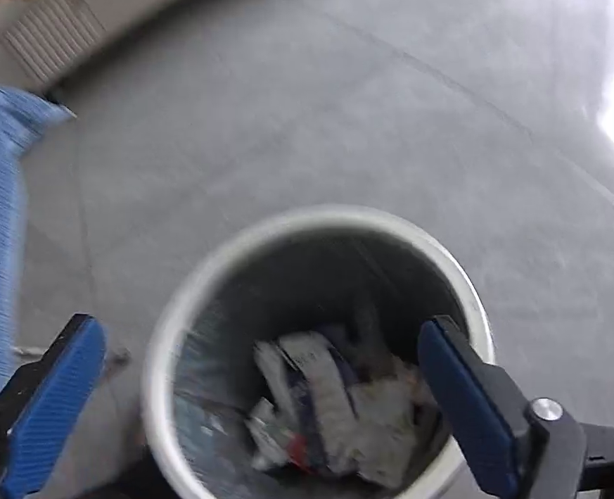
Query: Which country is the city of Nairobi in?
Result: Nairobi is in Kenya.
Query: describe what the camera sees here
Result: A gripper with blue pads is over a round, white-rimmed bin with some trash in it, on a grey tiled floor.
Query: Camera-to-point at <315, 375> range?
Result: I'd estimate 39.0 centimeters.
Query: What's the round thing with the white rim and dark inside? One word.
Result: bin
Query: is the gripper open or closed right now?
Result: The gripper is open.
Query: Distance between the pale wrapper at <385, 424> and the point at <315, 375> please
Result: My estimate is 8.0 centimeters.
